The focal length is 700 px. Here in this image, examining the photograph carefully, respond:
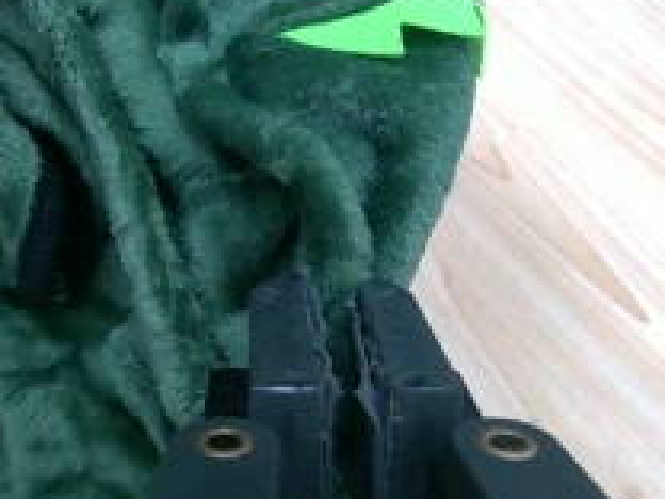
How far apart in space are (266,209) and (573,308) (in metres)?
0.162

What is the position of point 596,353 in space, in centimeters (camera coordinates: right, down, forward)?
(8.9, 3.6, 24.4)

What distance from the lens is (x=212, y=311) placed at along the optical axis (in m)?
0.120

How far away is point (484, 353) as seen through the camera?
234 millimetres

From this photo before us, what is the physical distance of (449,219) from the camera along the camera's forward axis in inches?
10.15

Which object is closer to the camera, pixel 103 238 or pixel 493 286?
pixel 103 238

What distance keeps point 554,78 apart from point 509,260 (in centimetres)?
9.6

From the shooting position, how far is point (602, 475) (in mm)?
222

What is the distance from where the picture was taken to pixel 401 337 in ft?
0.289

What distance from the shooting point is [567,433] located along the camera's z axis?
0.744 ft

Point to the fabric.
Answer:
[119,225]

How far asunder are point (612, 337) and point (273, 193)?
0.558 feet

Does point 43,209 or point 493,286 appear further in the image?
point 493,286

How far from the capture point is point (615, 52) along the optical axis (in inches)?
12.66

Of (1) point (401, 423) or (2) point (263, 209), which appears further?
(2) point (263, 209)

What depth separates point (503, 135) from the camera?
0.284 m

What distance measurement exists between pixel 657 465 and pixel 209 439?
202mm

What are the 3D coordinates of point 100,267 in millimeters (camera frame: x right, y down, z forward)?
(-54, 4, 158)
